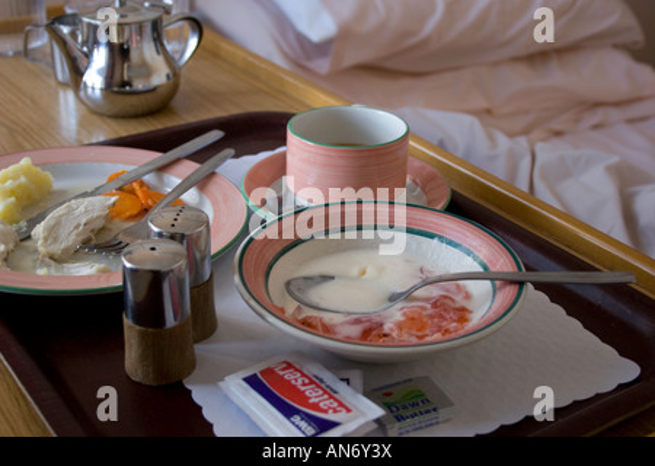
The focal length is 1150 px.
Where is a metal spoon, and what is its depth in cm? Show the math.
Pixel: (395, 297)
Opposite edges: (290, 294), (633, 274)
Size in pixels = √((633 - 290)² + (294 - 274)²) = 344 px
Real size ≈ 19.8 cm
Distance from the camera = focal length · real size / size in pixels = 1150 · 19.8 / 344 = 66.2 cm
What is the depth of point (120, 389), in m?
0.628
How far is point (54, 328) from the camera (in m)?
0.673
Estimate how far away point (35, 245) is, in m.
0.734
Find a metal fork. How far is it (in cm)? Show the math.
Pixel: (165, 201)
Opposite edges: (92, 252), (232, 149)
Size in pixels = √((232 - 92)² + (252 - 149)²) = 174 px
Real size ≈ 11.1 cm
Distance from the camera = focal length · real size / size in pixels = 1150 · 11.1 / 174 = 73.4 cm
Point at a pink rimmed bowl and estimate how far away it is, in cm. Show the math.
Pixel: (386, 238)
Opposite edges: (235, 261), (523, 284)
Size in pixels = √((523 - 235)² + (284 - 261)²) = 289 px
Real size ≈ 17.2 cm
Distance from the camera = focal length · real size / size in pixels = 1150 · 17.2 / 289 = 68.4 cm
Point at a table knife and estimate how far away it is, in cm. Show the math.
Pixel: (124, 178)
Opposite edges: (16, 230), (224, 133)
Size in pixels = √((224 - 16)² + (230 - 133)²) = 230 px
Real size ≈ 16.5 cm
Distance from the camera = focal length · real size / size in pixels = 1150 · 16.5 / 230 = 82.5 cm
